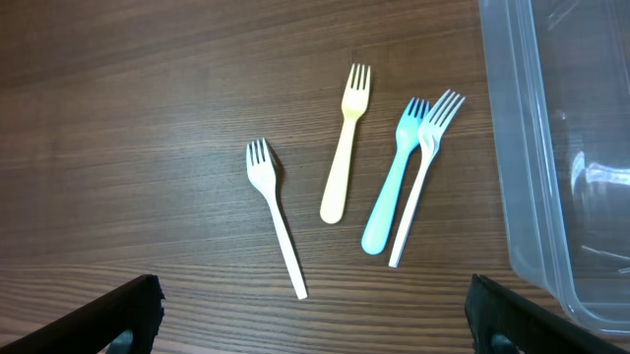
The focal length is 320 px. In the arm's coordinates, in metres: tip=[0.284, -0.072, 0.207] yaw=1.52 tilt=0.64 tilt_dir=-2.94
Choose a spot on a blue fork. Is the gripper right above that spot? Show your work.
Blue fork: at (381, 217)
Spot straight below the gripper: (355, 249)
Error right in the image: about 0.026 m
Error up in the image: about 0.029 m
Image right, in the arm's axes = (cos(yaw), sin(yaw)) = (cos(1.52), sin(1.52)) = (0.051, 0.999)
Image up, in the arm's axes = (-sin(yaw), cos(yaw)) = (-0.999, 0.051)
Move = error right * image right + error up * image up = 0.026 * (0.051, 0.999) + 0.029 * (-0.999, 0.051) = (-0.028, 0.027) m
Target = tip + move = (0.284, -0.072) + (-0.028, 0.027) = (0.256, -0.045) m
Distance to move = sqrt((-0.028)^2 + 0.027^2) = 0.039 m
Lined up (within 0.02 m)? 0.039 >= 0.02, so no
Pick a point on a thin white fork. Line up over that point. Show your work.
Thin white fork: at (261, 172)
Spot straight below the gripper: (355, 249)
Error right in the image: about -0.092 m
Error up in the image: about 0.074 m
Image right, in the arm's axes = (cos(yaw), sin(yaw)) = (cos(1.52), sin(1.52)) = (0.051, 0.999)
Image up, in the arm's axes = (-sin(yaw), cos(yaw)) = (-0.999, 0.051)
Move = error right * image right + error up * image up = -0.092 * (0.051, 0.999) + 0.074 * (-0.999, 0.051) = (-0.079, -0.088) m
Target = tip + move = (0.284, -0.072) + (-0.079, -0.088) = (0.205, -0.160) m
Distance to move = sqrt((-0.079)^2 + (-0.088)^2) = 0.118 m
Lined up already (within 0.02 m)? 0.118 >= 0.02, so no
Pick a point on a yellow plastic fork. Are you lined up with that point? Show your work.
Yellow plastic fork: at (355, 99)
Spot straight below the gripper: (355, 249)
Error right in the image: about 0.002 m
Error up in the image: about 0.148 m
Image right, in the arm's axes = (cos(yaw), sin(yaw)) = (cos(1.52), sin(1.52)) = (0.051, 0.999)
Image up, in the arm's axes = (-sin(yaw), cos(yaw)) = (-0.999, 0.051)
Move = error right * image right + error up * image up = 0.002 * (0.051, 0.999) + 0.148 * (-0.999, 0.051) = (-0.148, 0.010) m
Target = tip + move = (0.284, -0.072) + (-0.148, 0.010) = (0.136, -0.062) m
Distance to move = sqrt((-0.148)^2 + 0.010^2) = 0.148 m
Lined up (within 0.02 m)? 0.148 >= 0.02, so no
